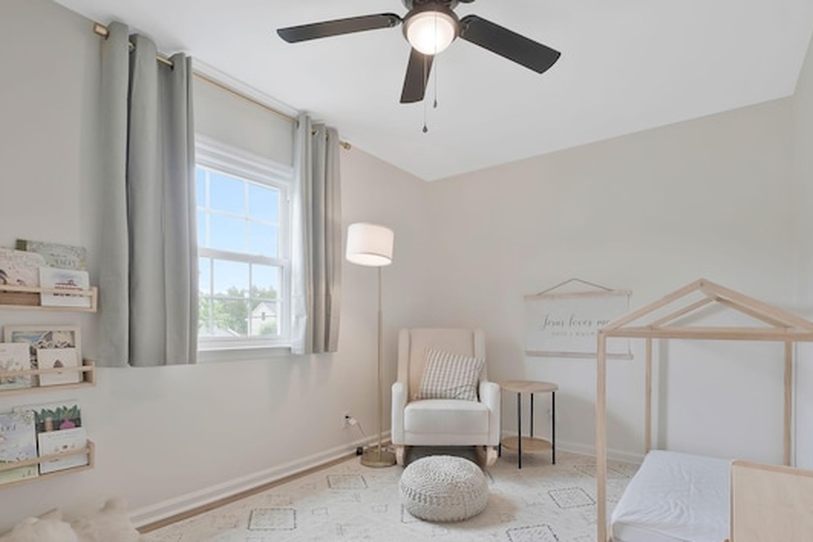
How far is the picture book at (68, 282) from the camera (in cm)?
184.7
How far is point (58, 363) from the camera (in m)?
1.840
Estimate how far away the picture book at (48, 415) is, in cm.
185.0
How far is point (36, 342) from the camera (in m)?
1.808
